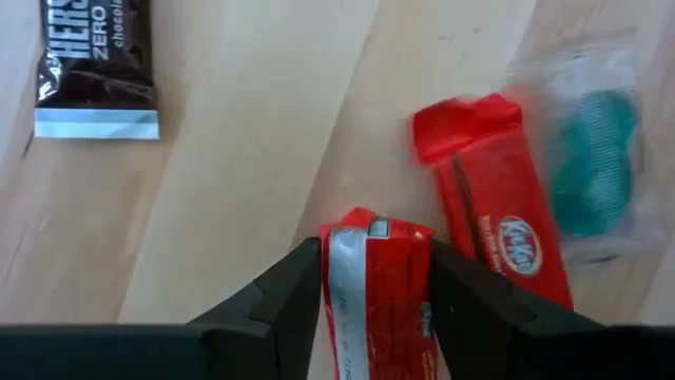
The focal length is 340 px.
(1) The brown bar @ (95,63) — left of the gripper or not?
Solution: yes
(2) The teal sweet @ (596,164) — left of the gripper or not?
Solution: no
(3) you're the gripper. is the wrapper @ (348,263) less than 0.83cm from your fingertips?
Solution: no
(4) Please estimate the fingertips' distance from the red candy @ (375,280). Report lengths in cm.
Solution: 2.0cm away.
